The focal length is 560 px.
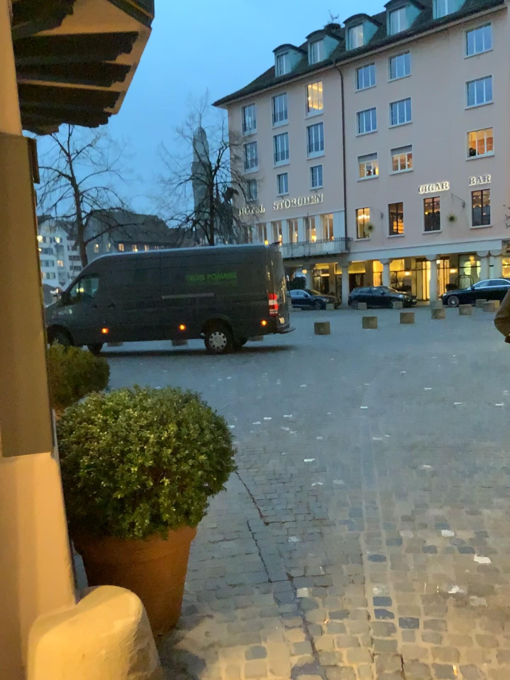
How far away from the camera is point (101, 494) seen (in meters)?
2.10

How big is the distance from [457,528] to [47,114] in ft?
13.5

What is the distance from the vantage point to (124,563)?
2238mm

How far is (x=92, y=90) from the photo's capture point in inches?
166

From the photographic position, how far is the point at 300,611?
2482 millimetres

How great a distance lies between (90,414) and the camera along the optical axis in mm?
2260

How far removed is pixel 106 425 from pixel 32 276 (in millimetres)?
709

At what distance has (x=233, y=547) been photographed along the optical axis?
3.19 meters

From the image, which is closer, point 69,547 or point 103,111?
point 69,547

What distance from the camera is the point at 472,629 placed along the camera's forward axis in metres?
2.27

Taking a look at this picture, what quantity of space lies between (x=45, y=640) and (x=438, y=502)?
2.68 m

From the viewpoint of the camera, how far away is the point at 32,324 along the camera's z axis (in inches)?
68.6

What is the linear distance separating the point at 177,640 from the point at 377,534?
1.40 m

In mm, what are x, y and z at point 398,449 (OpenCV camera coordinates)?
(1243, 1001, 4855)

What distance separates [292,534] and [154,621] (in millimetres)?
1177

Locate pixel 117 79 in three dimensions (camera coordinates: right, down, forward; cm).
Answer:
(-97, -179, 399)

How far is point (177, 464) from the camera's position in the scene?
7.19 ft

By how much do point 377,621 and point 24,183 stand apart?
2.17m

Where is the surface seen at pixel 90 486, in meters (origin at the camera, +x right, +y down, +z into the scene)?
(-0.61, 0.57, 2.11)
